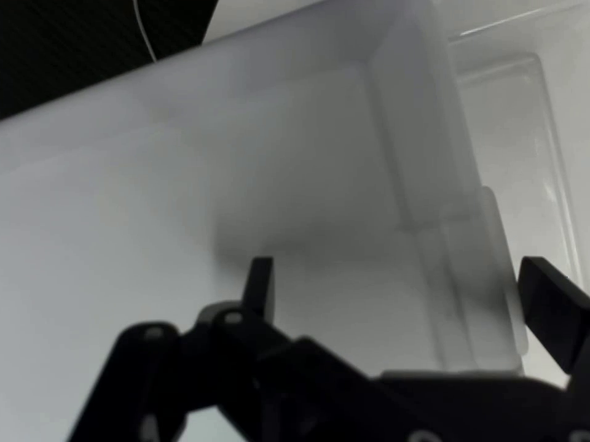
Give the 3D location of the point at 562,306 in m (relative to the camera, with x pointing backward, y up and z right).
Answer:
(-0.130, -0.025, 0.078)

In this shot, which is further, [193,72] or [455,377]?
[193,72]

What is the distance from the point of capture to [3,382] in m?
0.199

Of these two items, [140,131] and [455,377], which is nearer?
[455,377]

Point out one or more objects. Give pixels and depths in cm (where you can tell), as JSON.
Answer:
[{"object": "lid", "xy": [97, 245], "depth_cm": 17.6}, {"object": "uncovered container", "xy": [502, 116]}]

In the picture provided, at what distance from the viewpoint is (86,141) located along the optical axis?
167 mm

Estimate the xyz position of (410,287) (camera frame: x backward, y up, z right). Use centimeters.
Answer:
(-15.7, -2.3, 4.0)

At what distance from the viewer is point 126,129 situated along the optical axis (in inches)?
6.42

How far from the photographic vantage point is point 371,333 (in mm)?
163

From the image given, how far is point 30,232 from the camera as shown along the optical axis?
7.10 inches

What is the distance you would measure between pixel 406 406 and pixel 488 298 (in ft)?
0.290

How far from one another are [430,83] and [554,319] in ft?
0.270

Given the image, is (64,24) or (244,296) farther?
(64,24)

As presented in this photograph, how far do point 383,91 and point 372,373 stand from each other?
3.97 inches

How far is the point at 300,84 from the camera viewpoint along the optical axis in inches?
5.87

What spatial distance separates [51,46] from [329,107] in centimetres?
132.3

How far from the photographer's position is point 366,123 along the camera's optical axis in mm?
148

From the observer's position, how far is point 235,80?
0.500 feet
